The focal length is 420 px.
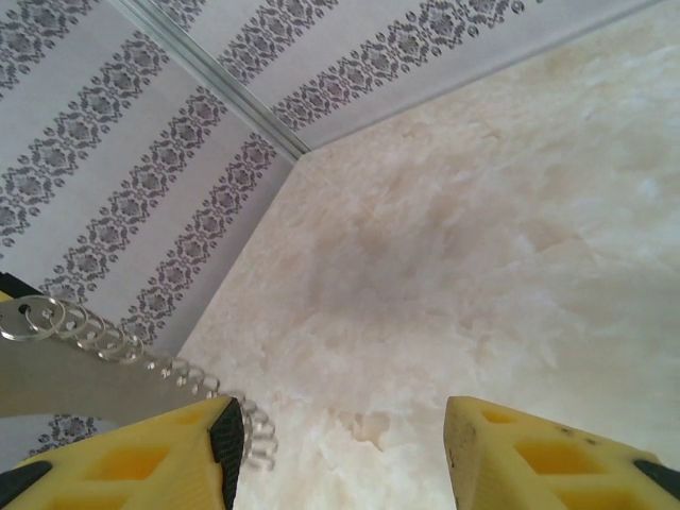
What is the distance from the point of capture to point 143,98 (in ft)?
2.479

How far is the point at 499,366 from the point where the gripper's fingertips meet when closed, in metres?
0.214

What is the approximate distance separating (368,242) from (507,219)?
17.6cm

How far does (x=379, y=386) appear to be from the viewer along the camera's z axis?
13.51 inches

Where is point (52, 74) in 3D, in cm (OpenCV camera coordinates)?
(-47.1, -30.2, 67.6)

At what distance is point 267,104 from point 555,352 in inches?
29.67

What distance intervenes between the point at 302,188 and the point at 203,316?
29.0 cm

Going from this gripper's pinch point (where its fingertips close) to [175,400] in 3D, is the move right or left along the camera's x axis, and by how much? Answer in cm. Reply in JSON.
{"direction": "left", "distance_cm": 7.8}

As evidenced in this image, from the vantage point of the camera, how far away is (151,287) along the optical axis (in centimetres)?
75.9

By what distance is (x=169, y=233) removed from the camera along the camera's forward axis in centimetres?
78.0

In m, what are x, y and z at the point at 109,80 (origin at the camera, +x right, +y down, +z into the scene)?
(-0.403, -0.314, 0.724)

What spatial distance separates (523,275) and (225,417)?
0.888 feet

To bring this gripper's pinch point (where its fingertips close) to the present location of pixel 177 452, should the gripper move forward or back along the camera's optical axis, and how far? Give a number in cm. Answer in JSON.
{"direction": "back", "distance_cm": 2.5}

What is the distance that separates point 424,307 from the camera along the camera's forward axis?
14.12 inches

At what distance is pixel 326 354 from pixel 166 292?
0.470 meters

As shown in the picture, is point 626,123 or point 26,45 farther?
point 26,45

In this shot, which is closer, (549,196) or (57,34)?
(549,196)

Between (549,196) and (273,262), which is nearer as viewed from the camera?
(549,196)

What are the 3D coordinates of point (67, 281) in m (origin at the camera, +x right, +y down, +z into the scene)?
(-0.451, 0.036, 0.685)

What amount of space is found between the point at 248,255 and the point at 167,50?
16.38 inches

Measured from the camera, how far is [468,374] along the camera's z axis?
0.950 feet

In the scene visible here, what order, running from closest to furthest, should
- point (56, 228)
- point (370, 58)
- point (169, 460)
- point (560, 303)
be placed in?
1. point (169, 460)
2. point (560, 303)
3. point (370, 58)
4. point (56, 228)

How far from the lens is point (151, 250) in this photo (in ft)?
2.496

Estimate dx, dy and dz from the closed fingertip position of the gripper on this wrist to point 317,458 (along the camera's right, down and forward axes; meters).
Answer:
(-0.020, 0.131, 0.253)

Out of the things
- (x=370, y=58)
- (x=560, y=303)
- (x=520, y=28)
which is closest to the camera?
(x=560, y=303)

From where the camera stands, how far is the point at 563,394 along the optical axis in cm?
23.7

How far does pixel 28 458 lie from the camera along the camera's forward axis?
649mm
